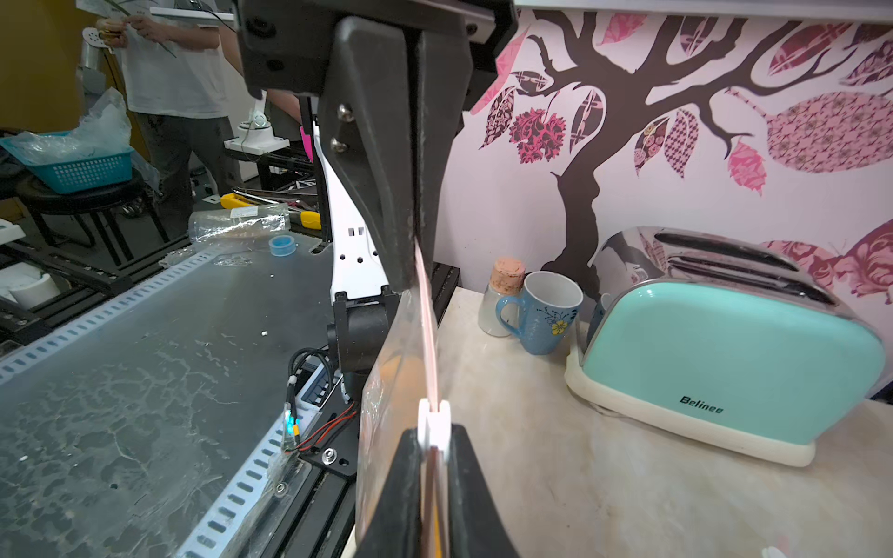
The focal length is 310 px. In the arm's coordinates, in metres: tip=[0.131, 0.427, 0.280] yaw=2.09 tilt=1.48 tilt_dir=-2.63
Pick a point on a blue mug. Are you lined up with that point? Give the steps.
Blue mug: at (550, 299)
Going straight down, the gripper lands at: (437, 446)
Error right in the picture ≈ 0.189 m
Error up in the picture ≈ 0.319 m
Picture right, in the arm's axes = (cos(yaw), sin(yaw)) = (cos(2.09), sin(2.09)) = (-0.496, 0.868)
Picture up, in the arm's axes = (-sin(yaw), cos(yaw)) = (-0.868, -0.496)
Move = error right · picture right + error up · picture up = 0.189 · (-0.496, 0.868) + 0.319 · (-0.868, -0.496) = (-0.371, 0.006) m
New position = tip + move = (0.131, 0.427) + (-0.371, 0.006) = (-0.240, 0.433) m
Length of the move = √((-0.371)² + 0.006²) = 0.371 m
Lined up (within 0.02 m)? 0.371 ≥ 0.02, so no
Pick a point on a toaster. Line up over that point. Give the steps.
Toaster: at (717, 347)
Going straight down, the gripper lands at: (437, 446)
Error right in the picture ≈ 0.314 m
Error up in the picture ≈ 0.189 m
Picture right, in the arm's axes = (cos(yaw), sin(yaw)) = (cos(2.09), sin(2.09)) = (-0.496, 0.868)
Picture up, in the arm's axes = (-sin(yaw), cos(yaw)) = (-0.868, -0.496)
Move = error right · picture right + error up · picture up = 0.314 · (-0.496, 0.868) + 0.189 · (-0.868, -0.496) = (-0.320, 0.179) m
New position = tip + move = (0.131, 0.427) + (-0.320, 0.179) = (-0.189, 0.606) m
Length of the move = √((-0.320)² + 0.179²) = 0.367 m
Lined up before moving (within 0.02 m)? 0.367 ≥ 0.02, so no
